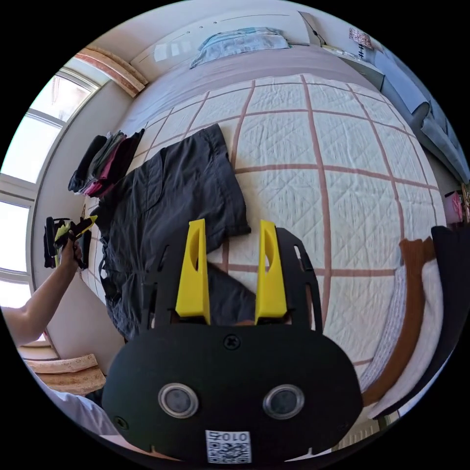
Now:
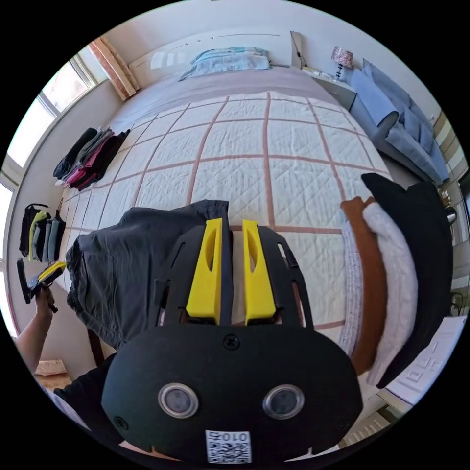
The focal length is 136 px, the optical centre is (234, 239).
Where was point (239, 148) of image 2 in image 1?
[285, 154]
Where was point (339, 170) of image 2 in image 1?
[399, 189]
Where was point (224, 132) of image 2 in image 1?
[261, 129]
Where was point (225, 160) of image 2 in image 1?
[269, 172]
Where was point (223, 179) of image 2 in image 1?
[269, 201]
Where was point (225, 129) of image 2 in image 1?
[262, 125]
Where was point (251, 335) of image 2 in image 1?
on the gripper
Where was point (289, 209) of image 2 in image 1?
[348, 247]
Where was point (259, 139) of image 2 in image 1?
[308, 141]
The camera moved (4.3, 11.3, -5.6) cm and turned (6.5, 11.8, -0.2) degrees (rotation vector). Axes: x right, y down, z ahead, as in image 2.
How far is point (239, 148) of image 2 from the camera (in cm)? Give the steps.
Match in image 1: (285, 154)
Lens distortion: too large to triangulate
Depth ~ 36.3 cm
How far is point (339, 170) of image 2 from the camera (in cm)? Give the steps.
Match in image 1: (399, 189)
Lens distortion: too large to triangulate
Depth ~ 30.6 cm
